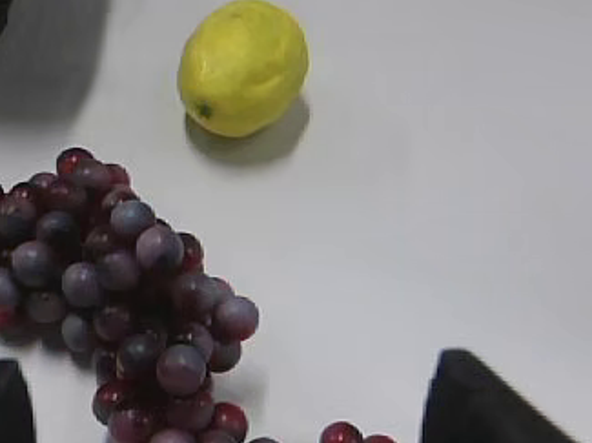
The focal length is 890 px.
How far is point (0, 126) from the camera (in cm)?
42.7
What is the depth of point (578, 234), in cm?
43.7
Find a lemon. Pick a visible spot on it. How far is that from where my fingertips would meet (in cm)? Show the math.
Where the fingertips would meet: pixel (235, 429), depth ~ 12.1 cm
Lemon: pixel (241, 64), depth ~ 40.7 cm
Ahead = object depth - fingertip depth = 40.7 - 12.1 = 28.6 cm
Right of the fingertips ~ 0.0 cm
Down from the fingertips ~ -10.6 cm
Distance = sqrt(ahead**2 + right**2 + down**2) = sqrt(28.6**2 + 0.0**2 + (-10.6)**2) = 30.5 cm
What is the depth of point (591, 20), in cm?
55.2
